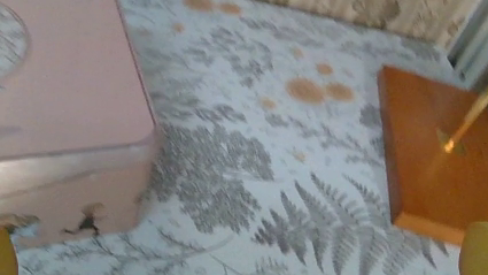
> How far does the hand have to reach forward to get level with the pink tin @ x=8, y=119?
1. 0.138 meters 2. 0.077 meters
1.
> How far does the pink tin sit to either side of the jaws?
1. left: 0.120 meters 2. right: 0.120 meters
1.
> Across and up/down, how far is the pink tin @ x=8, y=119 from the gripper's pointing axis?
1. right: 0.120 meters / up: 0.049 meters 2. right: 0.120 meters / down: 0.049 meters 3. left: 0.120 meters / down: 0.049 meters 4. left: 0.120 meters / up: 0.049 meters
3.
